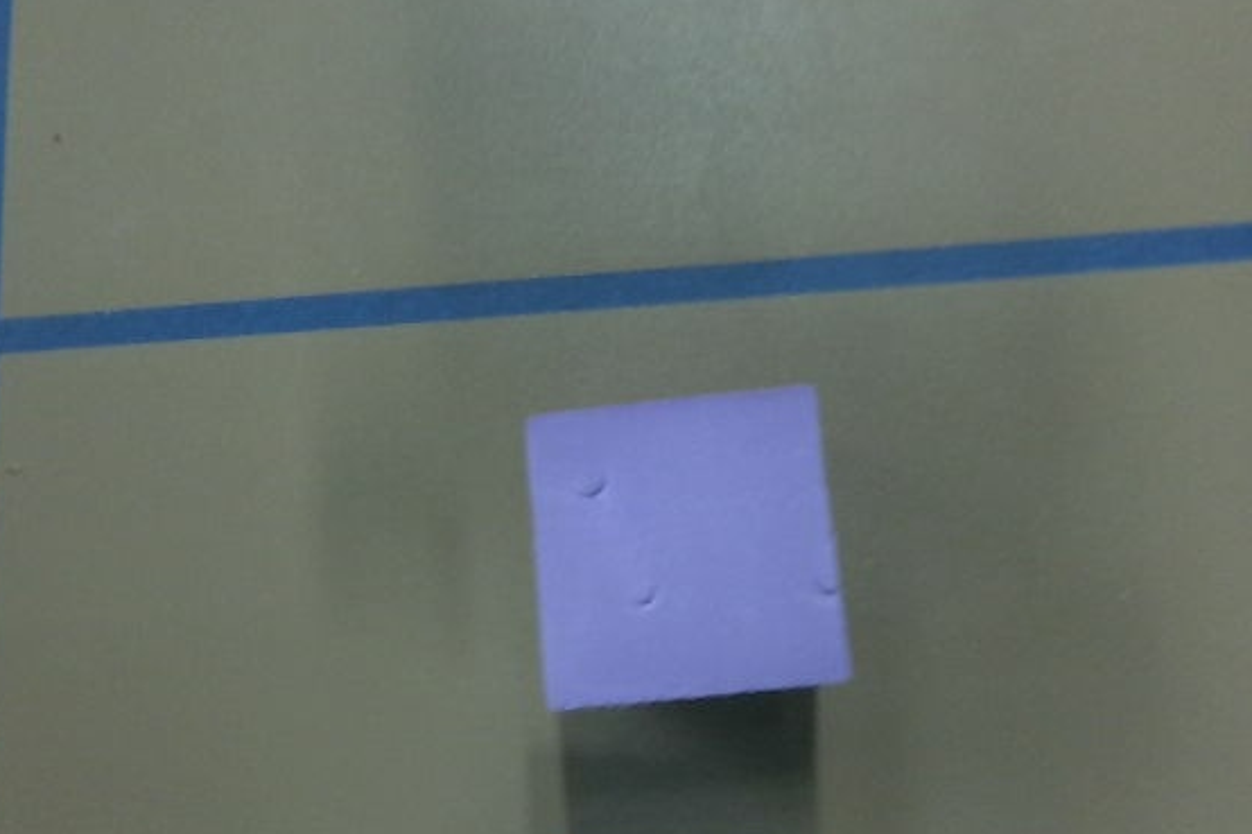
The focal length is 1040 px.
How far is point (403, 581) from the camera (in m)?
0.28
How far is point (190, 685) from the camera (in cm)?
27.7
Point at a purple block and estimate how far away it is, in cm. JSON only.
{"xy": [681, 511], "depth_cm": 21.5}
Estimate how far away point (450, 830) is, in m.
0.27
